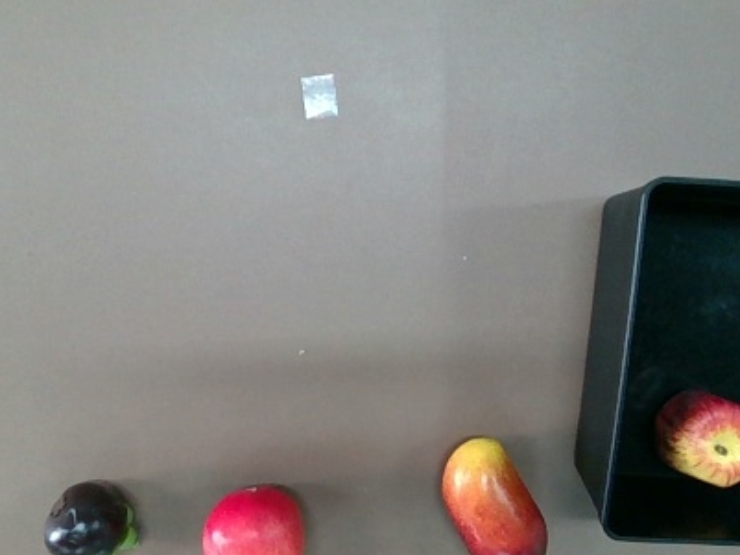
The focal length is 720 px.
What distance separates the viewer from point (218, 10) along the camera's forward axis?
0.531 m

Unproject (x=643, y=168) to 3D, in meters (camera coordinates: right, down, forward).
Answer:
(0.204, -0.081, 0.548)

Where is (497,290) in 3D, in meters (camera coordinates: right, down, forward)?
(0.097, 0.011, 0.554)

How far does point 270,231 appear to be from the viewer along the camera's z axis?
0.546m

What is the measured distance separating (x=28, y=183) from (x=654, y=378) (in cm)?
50.5

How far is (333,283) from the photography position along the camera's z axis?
1.806 feet

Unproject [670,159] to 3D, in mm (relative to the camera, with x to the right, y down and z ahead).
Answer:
(225, -88, 548)

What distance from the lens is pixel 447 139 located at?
54.2 centimetres

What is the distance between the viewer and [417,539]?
57.2 cm

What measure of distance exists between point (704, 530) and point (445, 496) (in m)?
0.182

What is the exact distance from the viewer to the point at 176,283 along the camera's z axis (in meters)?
0.548

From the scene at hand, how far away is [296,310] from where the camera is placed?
1.811 ft

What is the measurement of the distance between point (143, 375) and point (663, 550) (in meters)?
0.449

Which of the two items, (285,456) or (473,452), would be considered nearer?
(473,452)

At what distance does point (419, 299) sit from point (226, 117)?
0.652 feet

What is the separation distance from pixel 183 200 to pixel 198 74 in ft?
0.300

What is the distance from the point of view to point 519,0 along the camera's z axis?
53.4 centimetres

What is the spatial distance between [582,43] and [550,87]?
3.8cm

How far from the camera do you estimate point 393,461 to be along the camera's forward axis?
22.25 inches
